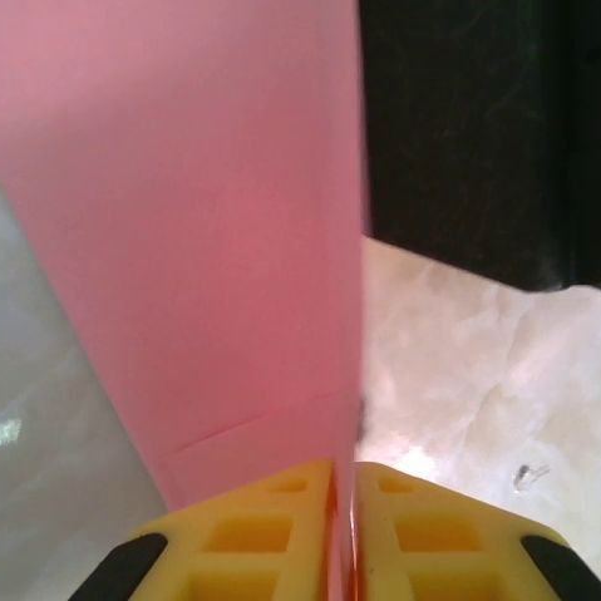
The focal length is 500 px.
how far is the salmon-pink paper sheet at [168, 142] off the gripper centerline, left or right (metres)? Left by 0.038 metres.
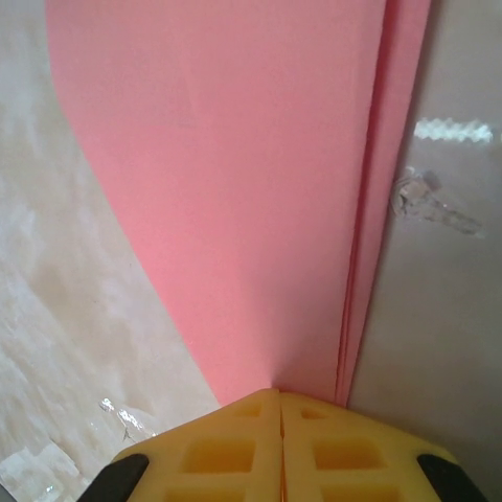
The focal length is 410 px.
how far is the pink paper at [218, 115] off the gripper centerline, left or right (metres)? Left by 0.013 metres.
